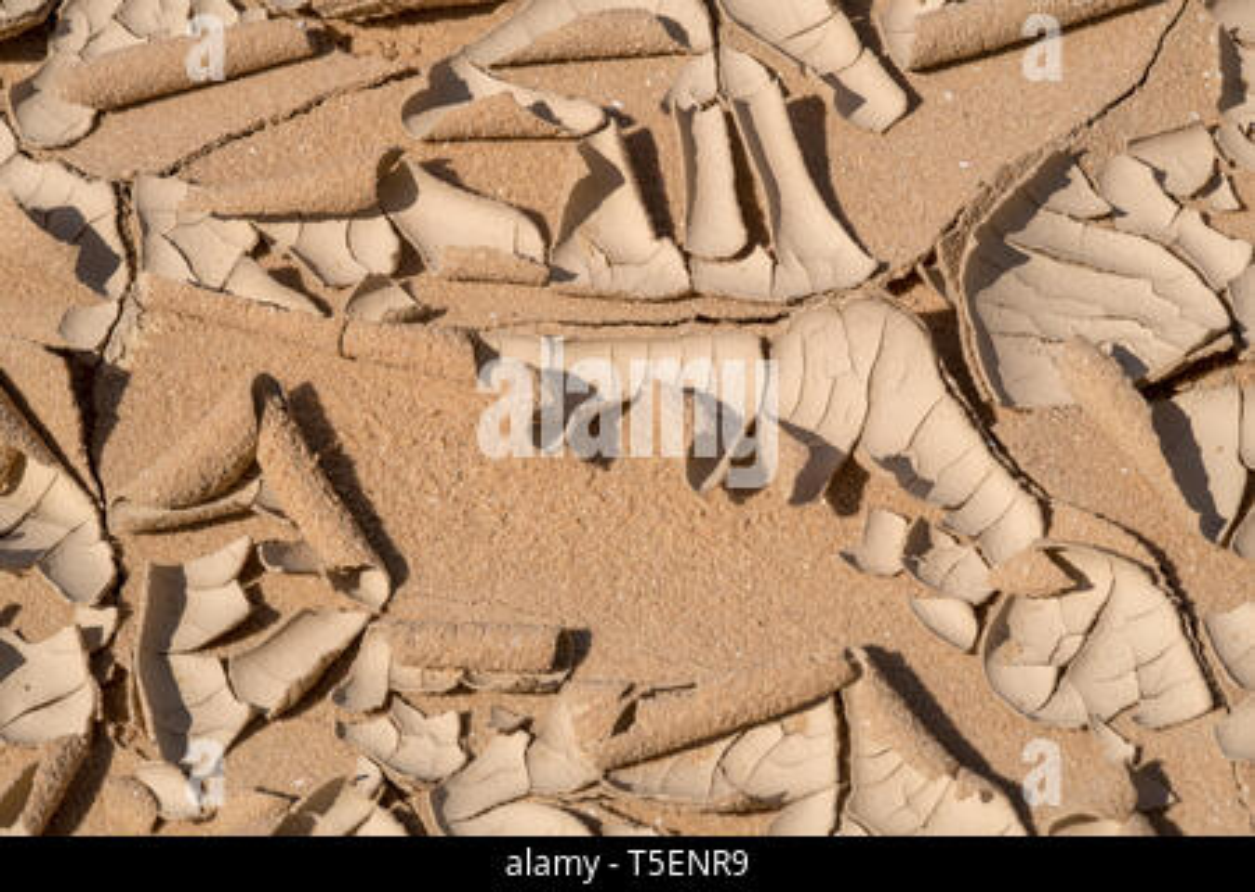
object width the broken mud fragment @ (1075, 291) (inches): 3.0
max dimension of the curled mud flake @ (670, 717) (inches): 3.7
lens-to-broken mud fragment @ (1075, 291) distance (inches): 26.3
